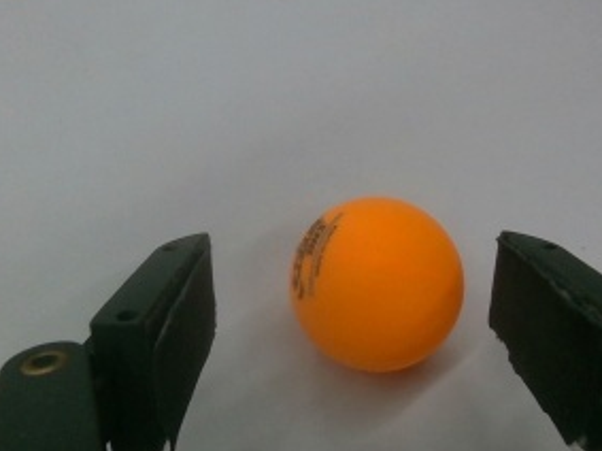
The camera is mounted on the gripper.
Prompt: Does the orange ball measure less than 25 millimeters from side to side?
Response: No.

Prompt: What's the camera's distance to the orange ball? No need to be exact.
Response: 93 millimeters.

